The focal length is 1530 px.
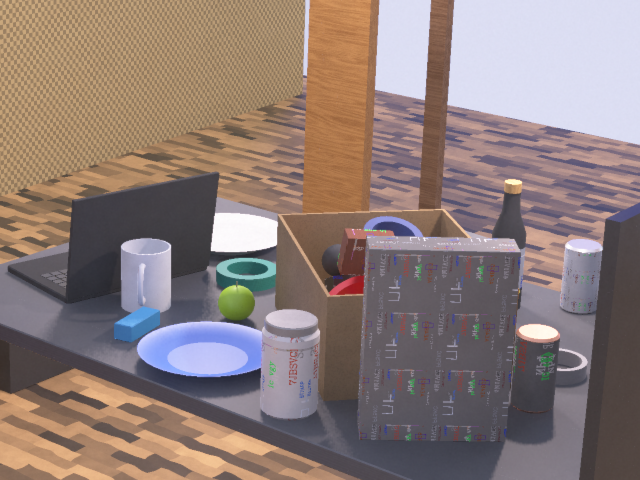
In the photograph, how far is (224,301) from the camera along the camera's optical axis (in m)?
2.60

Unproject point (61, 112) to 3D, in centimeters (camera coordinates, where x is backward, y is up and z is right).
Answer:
(-638.8, 53.2, -107.8)

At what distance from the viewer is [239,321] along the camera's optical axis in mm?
2625

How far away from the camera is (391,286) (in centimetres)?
213.5

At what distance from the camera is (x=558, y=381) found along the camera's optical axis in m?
2.42

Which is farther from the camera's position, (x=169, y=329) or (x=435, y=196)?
(x=435, y=196)

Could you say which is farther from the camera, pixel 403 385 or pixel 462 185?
pixel 462 185

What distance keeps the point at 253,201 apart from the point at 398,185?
0.67 m

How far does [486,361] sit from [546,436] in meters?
0.16

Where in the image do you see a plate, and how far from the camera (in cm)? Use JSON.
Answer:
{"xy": [203, 349], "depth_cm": 249.4}

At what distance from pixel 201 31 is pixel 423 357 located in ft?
16.88

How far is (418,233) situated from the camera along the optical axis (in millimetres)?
2583

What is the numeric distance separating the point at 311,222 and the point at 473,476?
0.69 m

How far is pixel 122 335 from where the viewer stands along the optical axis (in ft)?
8.27

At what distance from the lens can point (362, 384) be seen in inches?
85.90

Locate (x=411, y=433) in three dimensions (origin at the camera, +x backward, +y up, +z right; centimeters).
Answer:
(-221.0, -27.9, 13.2)

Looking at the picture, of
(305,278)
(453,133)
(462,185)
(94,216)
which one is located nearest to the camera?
(305,278)

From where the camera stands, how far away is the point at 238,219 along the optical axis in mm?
3101
